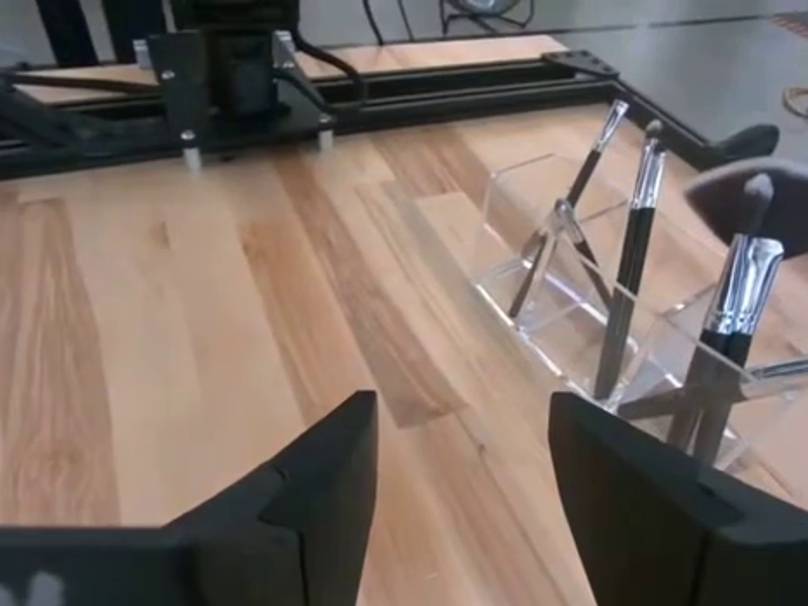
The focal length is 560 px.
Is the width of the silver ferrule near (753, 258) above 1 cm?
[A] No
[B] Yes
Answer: [B] Yes
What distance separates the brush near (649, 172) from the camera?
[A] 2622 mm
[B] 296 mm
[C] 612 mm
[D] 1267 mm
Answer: [B] 296 mm
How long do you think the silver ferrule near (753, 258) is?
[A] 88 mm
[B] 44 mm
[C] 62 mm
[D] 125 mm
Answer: [B] 44 mm
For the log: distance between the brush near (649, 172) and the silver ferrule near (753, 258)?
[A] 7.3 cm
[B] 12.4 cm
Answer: [A] 7.3 cm
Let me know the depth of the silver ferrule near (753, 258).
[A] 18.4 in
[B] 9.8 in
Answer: [B] 9.8 in
